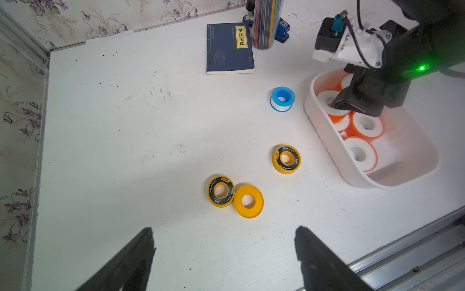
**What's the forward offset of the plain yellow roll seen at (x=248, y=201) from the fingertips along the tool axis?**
6.9 inches

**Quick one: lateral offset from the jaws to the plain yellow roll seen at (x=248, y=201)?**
right: 1.4 inches

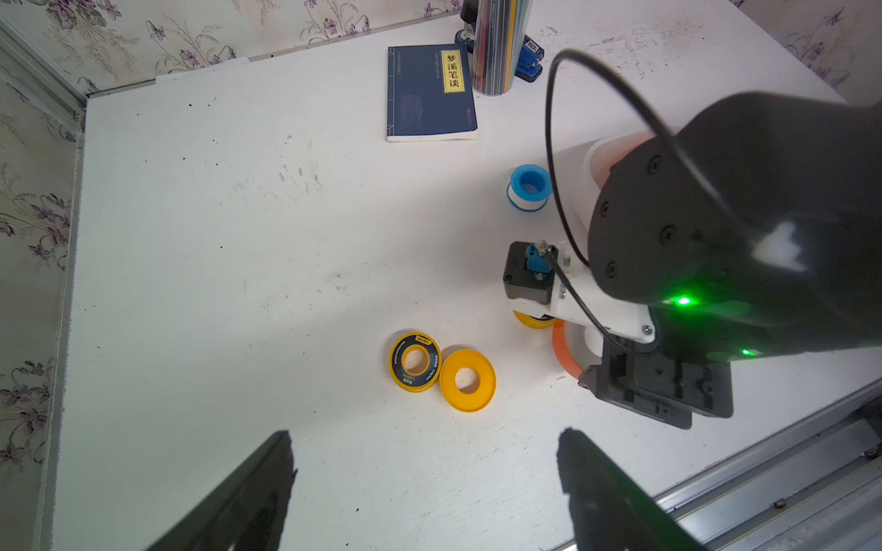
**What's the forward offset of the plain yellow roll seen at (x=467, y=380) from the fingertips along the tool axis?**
6.9 inches

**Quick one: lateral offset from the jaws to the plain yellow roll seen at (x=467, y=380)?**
right: 1.3 inches

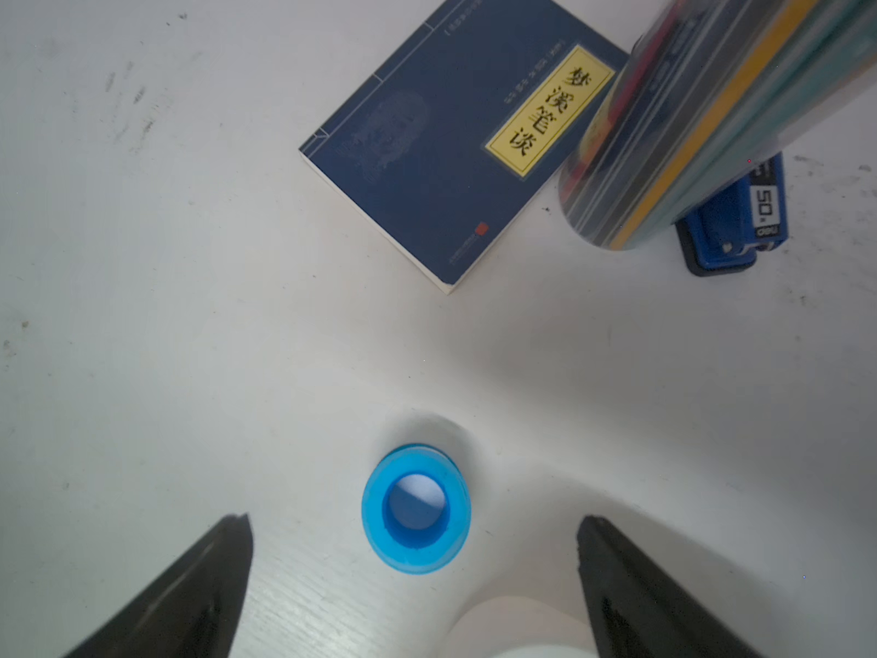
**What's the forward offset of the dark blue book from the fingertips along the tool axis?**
7.2 inches

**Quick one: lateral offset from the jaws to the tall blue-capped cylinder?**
right: 4.0 inches

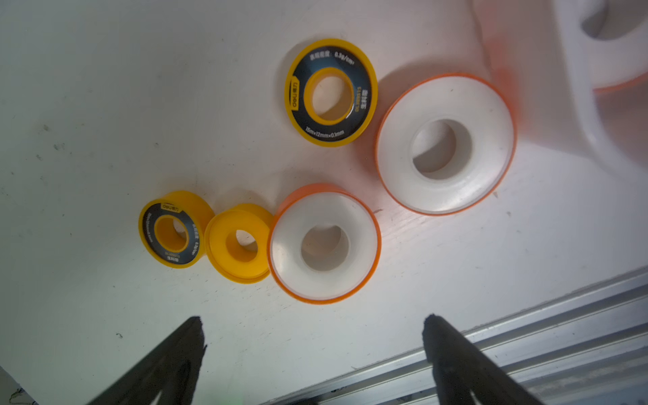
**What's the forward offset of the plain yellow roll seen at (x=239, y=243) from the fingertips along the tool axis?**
3.5 inches

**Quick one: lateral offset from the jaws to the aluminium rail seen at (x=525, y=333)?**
right: 6.2 inches

